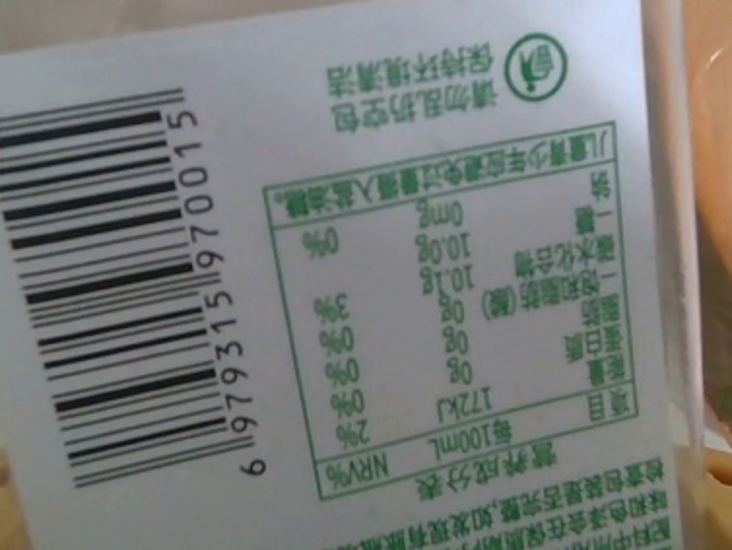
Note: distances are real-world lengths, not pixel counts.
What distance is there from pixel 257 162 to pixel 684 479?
48 mm

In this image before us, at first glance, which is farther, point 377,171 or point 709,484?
point 709,484

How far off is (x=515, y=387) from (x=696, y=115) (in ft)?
0.621

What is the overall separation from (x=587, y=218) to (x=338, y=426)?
26 mm

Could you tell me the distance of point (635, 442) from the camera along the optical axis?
2.64 inches

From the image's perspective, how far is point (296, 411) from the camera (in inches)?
2.34

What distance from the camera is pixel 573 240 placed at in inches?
2.43

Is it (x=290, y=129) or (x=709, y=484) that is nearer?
(x=290, y=129)

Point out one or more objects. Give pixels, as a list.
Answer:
- barcode-labelled clear bottle (338,224)

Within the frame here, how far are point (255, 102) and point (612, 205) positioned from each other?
3.0 centimetres

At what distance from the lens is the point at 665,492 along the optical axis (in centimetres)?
6.8

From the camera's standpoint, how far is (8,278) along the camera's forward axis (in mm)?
53

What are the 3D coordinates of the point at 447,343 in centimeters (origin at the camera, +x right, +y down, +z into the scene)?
(0.7, 0.5, 6.1)

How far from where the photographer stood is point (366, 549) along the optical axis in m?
0.063

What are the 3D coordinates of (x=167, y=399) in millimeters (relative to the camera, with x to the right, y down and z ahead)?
(-15, 9, 57)

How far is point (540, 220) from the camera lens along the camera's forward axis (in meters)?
0.061

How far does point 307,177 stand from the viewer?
0.056m
